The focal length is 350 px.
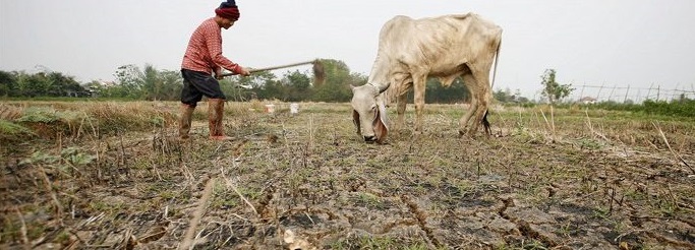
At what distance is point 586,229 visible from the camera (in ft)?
5.82

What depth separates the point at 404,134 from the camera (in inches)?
209

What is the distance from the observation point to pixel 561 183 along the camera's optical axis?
2613 mm

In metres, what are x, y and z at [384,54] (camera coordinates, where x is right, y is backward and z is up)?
(0.56, -5.29, 1.08)

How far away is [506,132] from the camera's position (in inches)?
245

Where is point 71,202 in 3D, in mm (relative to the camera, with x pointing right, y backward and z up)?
(-1494, -1881, -422)

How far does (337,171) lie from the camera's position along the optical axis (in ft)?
9.30

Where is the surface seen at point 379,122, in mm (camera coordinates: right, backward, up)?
(394, -4340, 32)

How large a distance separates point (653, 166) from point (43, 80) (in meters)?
41.3

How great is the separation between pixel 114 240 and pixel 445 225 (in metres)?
1.57

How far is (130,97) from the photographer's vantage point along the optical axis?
31359 millimetres

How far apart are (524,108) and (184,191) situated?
66.1 ft

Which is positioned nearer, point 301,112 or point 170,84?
point 301,112

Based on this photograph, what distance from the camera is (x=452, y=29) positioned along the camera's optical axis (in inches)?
209

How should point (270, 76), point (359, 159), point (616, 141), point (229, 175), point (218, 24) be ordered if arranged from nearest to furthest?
point (229, 175), point (359, 159), point (218, 24), point (616, 141), point (270, 76)

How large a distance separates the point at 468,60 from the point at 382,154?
2.65 m

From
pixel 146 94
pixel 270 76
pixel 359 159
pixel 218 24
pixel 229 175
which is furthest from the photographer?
pixel 270 76

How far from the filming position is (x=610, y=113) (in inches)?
614

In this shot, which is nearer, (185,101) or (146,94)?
(185,101)

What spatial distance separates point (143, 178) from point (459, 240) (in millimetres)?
2170

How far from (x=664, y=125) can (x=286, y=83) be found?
128 feet

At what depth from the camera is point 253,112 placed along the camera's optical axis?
1017 centimetres

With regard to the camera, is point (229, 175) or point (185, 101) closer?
point (229, 175)
